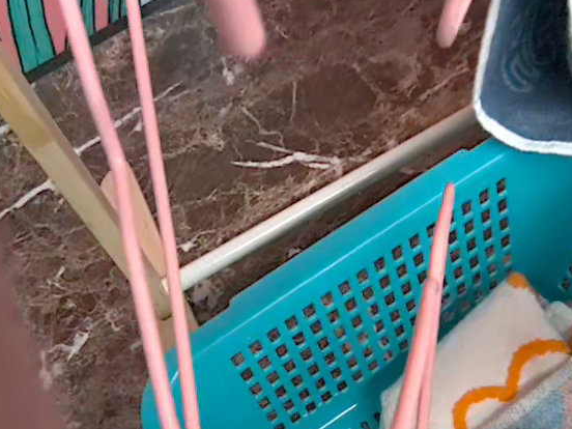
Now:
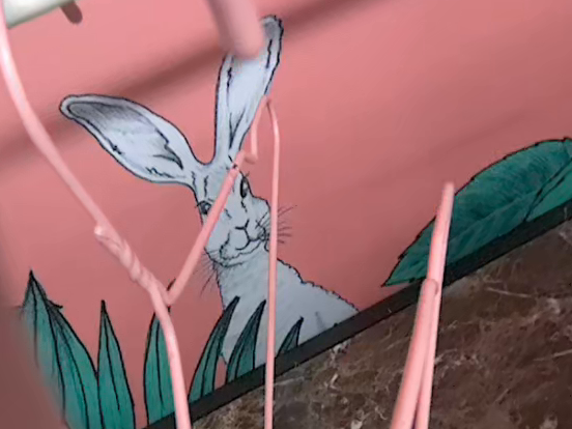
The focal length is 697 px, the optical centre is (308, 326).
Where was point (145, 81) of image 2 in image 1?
out of view
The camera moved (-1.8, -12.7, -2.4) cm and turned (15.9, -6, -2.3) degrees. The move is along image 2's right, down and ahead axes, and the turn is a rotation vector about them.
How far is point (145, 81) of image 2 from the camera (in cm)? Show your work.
In image 1: out of view, so can't triangulate
Depth by eye ≈ 49.0 cm
